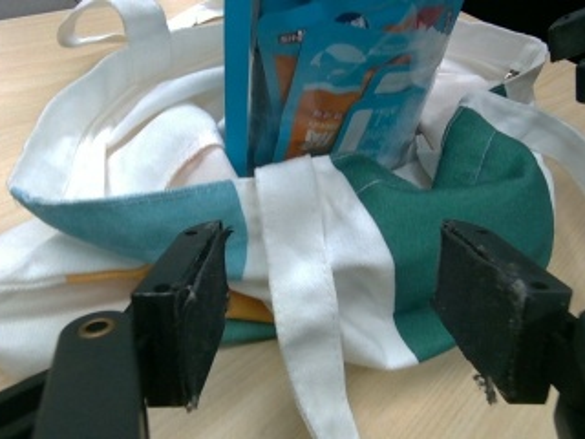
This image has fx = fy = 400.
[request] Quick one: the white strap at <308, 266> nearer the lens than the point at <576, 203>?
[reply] yes
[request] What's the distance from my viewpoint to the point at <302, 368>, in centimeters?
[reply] 14.1 cm
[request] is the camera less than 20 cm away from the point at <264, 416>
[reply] yes
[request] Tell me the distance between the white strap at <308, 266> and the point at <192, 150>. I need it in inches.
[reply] 3.0 in
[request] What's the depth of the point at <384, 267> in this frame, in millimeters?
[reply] 149 mm
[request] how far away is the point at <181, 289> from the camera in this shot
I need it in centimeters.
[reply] 7.2 cm
